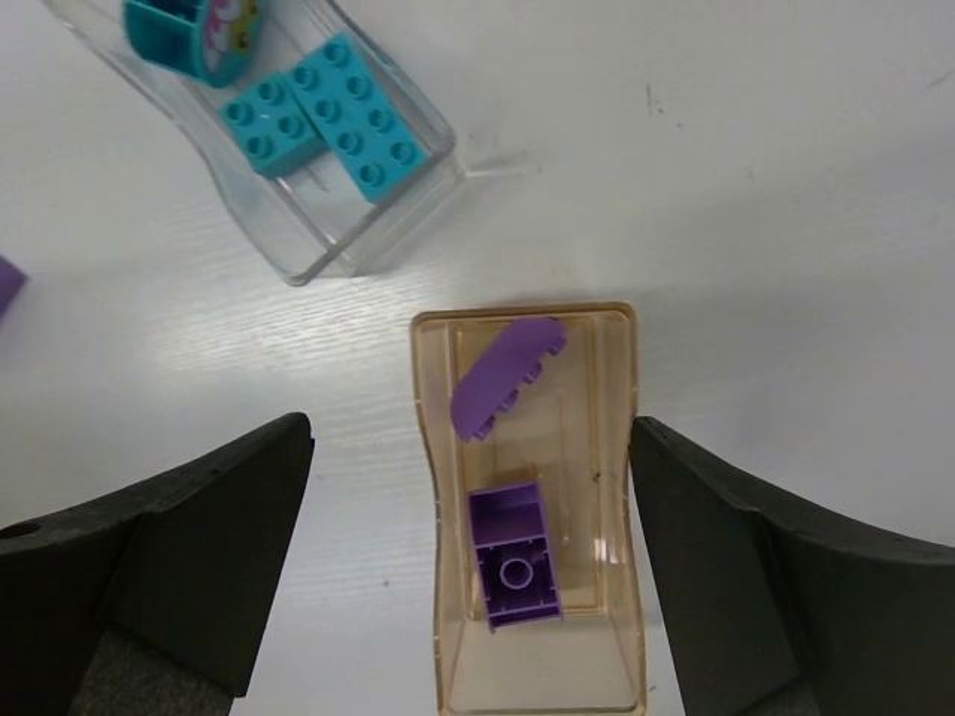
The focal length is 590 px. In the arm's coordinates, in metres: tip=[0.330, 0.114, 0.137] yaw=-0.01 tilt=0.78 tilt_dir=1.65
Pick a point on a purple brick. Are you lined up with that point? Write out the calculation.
Purple brick: pixel (509, 525)
Where the gripper would land if lowered straight down: (496, 380)
Error right in the picture ≈ 0.006 m
Error up in the picture ≈ -0.061 m
Picture right, in the arm's axes = (cos(yaw), sin(yaw)) = (cos(-0.01), sin(-0.01)) = (1.000, -0.010)
Picture up, in the arm's axes = (-sin(yaw), cos(yaw)) = (0.010, 1.000)
Move = error right × picture right + error up × picture up = 0.006 × (1.000, -0.010) + (-0.061) × (0.010, 1.000) = (0.005, -0.061) m
New position = tip + move = (0.330, 0.114) + (0.005, -0.061) = (0.335, 0.053) m
Distance to move = √(0.005² + (-0.061)²) = 0.061 m
Lined up (within 0.02 m)? 0.061 ≥ 0.02, so no
